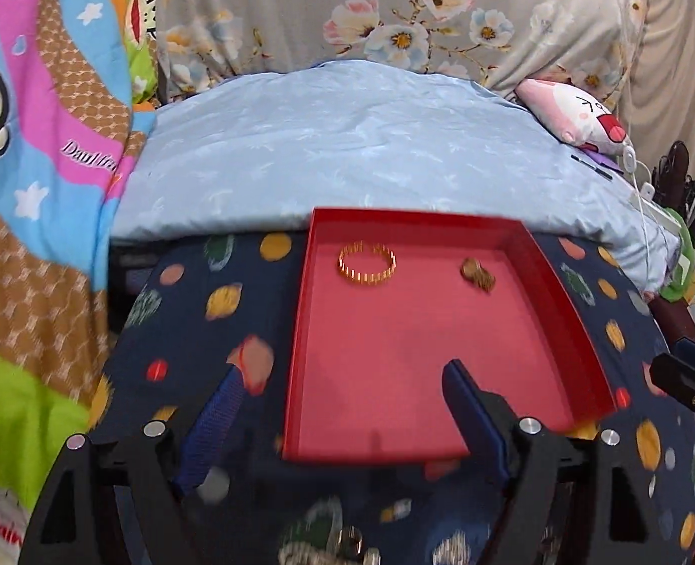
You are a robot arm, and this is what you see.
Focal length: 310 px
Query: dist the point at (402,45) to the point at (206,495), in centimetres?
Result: 116.9 centimetres.
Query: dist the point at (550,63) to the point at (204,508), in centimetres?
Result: 138.0 centimetres.
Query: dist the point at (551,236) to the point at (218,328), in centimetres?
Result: 44.2 centimetres.
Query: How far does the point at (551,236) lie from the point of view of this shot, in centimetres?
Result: 37.3 centimetres.
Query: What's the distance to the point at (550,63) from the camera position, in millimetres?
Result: 716 millimetres.
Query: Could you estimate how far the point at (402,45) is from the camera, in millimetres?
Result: 796 millimetres.
